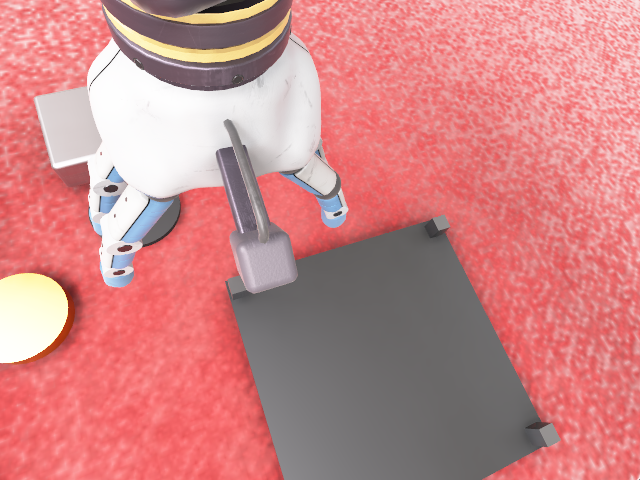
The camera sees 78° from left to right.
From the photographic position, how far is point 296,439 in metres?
0.332

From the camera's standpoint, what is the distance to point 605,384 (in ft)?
1.357

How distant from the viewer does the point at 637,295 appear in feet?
1.520

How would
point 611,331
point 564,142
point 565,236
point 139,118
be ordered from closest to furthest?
point 139,118 < point 611,331 < point 565,236 < point 564,142

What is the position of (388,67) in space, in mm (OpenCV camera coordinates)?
(94, -236, 541)

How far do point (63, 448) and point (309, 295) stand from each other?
0.771ft

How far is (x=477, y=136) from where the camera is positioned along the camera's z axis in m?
0.519

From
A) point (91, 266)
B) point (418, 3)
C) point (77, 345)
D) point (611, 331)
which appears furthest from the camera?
point (418, 3)

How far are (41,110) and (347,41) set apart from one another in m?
0.380

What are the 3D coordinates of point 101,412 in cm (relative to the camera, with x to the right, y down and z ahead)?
(-18.2, 14.4, 33.0)

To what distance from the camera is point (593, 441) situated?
0.388 metres

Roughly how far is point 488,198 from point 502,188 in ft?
0.089

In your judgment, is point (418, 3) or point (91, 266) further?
point (418, 3)

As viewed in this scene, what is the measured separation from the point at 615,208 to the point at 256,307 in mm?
474

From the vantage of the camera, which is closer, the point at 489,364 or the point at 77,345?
the point at 77,345

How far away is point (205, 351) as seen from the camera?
1.186 ft

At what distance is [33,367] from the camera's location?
1.096ft

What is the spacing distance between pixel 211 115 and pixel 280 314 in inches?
10.26

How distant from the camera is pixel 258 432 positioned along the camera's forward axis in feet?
1.126

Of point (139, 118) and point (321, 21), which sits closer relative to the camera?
point (139, 118)

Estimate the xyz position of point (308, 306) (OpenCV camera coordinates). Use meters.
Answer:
(-0.011, 0.064, 0.378)

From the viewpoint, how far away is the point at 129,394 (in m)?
0.338

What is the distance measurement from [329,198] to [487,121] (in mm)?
389
